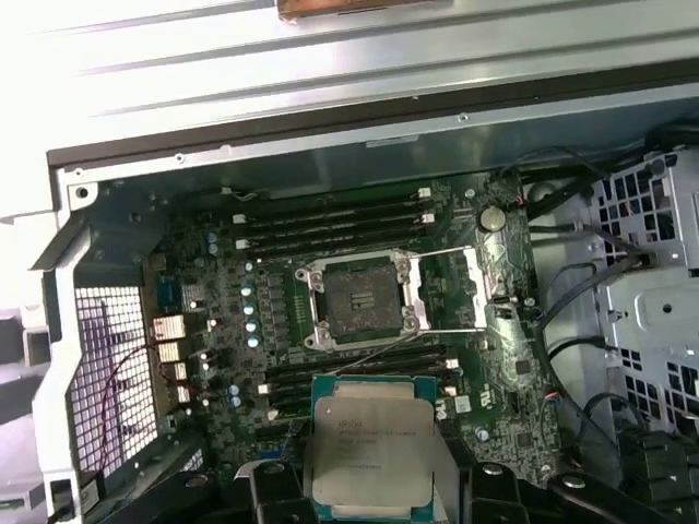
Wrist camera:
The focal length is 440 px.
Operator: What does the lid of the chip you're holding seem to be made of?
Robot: Silvery metal
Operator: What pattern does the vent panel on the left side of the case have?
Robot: It has a mesh pattern of many small holes.
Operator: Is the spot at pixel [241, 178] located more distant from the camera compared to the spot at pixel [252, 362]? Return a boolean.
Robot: False
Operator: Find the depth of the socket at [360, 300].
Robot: Approximately 13.8 inches.
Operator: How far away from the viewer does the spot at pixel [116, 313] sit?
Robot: About 11.1 inches.
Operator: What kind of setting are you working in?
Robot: You're working over the inside of an open computer case, with a green circuit board and cables in it.
